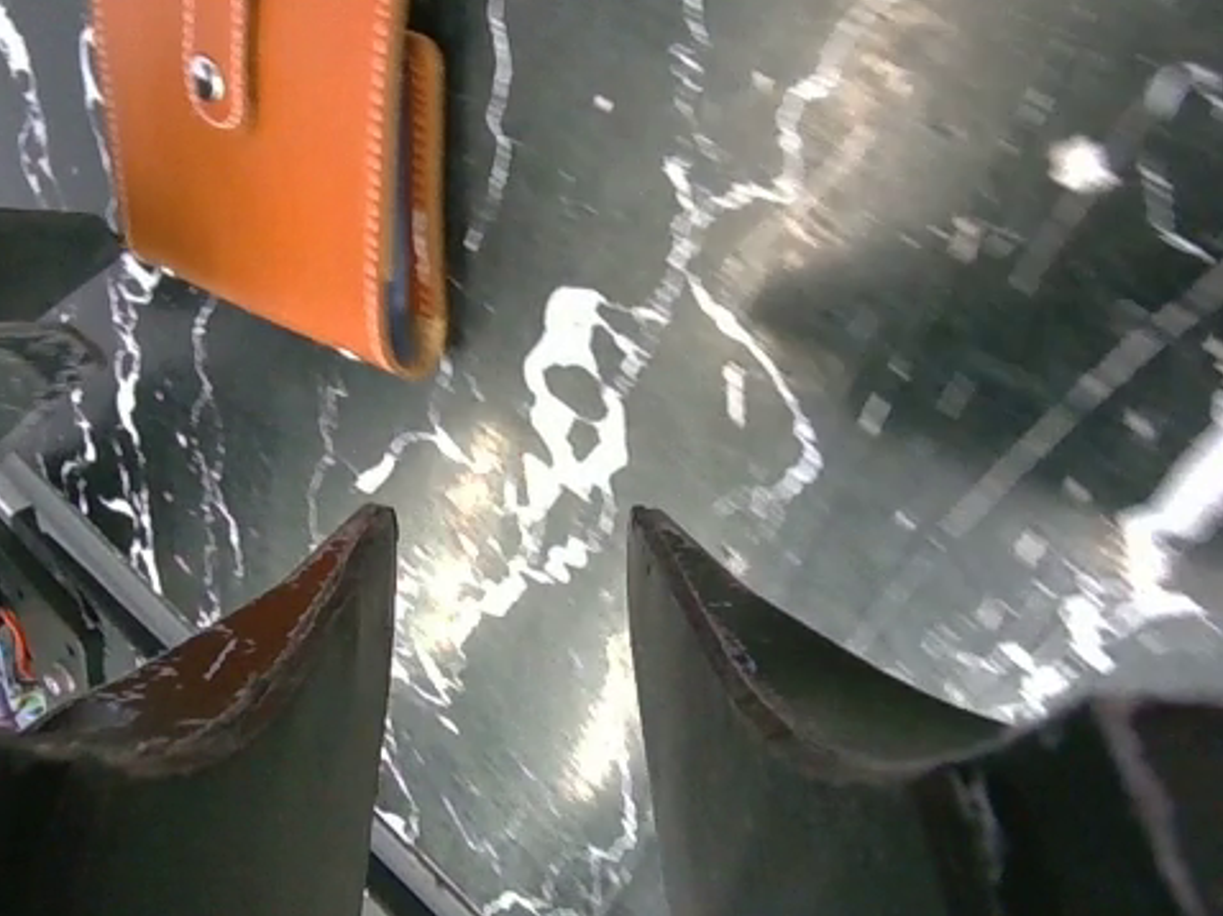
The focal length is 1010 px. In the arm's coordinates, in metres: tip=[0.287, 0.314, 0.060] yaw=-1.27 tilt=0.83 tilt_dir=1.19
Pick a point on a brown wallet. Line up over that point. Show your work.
Brown wallet: at (269, 85)
Spot straight below the gripper: (690, 431)
Offset right in the image ≈ -0.090 m
Offset up in the image ≈ 0.057 m
Image right, in the arm's axes = (cos(yaw), sin(yaw)) = (cos(-1.27), sin(-1.27)) = (0.296, -0.955)
Image up, in the arm's axes = (-sin(yaw), cos(yaw)) = (0.955, 0.296)
Move = offset right · image right + offset up · image up = -0.090 · (0.296, -0.955) + 0.057 · (0.955, 0.296) = (0.028, 0.103) m
Target = tip + move = (0.287, 0.314) + (0.028, 0.103) = (0.315, 0.417) m
Distance to move = √(0.028² + 0.103²) = 0.107 m
Already lined up (within 0.02 m)? 0.107 ≥ 0.02, so no
